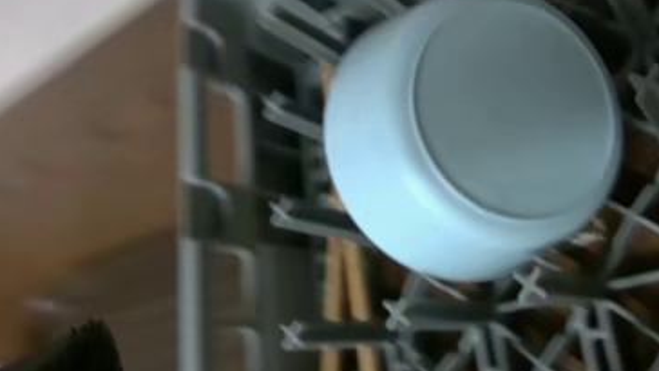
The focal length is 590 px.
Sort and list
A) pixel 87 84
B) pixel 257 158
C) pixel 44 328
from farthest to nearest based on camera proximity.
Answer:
pixel 87 84 → pixel 44 328 → pixel 257 158

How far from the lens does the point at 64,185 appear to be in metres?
0.59

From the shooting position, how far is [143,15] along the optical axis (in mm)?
560

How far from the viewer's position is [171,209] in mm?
475

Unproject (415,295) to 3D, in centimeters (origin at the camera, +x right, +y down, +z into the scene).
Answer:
(4.4, 5.5, 29.7)

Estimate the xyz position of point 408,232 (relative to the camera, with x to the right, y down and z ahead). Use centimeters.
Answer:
(2.9, 1.7, 21.1)

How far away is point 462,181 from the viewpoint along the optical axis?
19.0 centimetres

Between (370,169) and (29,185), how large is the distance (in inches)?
20.88

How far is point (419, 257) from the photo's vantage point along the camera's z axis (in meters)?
0.22

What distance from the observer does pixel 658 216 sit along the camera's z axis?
0.762ft

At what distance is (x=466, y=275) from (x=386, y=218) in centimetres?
4.0

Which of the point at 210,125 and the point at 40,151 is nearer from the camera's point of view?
the point at 210,125

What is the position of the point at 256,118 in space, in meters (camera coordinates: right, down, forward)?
(-0.042, -0.039, 0.347)

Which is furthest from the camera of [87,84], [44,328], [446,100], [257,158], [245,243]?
[87,84]

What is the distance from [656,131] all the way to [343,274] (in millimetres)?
170

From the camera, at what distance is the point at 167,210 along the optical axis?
18.83 inches

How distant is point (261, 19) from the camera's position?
14.39 inches

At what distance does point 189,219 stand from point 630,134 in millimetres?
209

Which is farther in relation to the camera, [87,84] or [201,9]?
[87,84]

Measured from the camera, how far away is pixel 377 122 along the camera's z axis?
0.20m

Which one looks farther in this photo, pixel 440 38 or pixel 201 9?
pixel 201 9

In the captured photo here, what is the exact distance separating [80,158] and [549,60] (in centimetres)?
49.1
